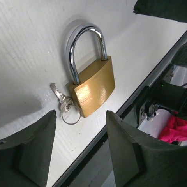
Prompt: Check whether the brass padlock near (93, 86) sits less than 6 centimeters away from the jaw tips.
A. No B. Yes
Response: B

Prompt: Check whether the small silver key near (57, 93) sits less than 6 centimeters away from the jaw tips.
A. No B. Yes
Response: B

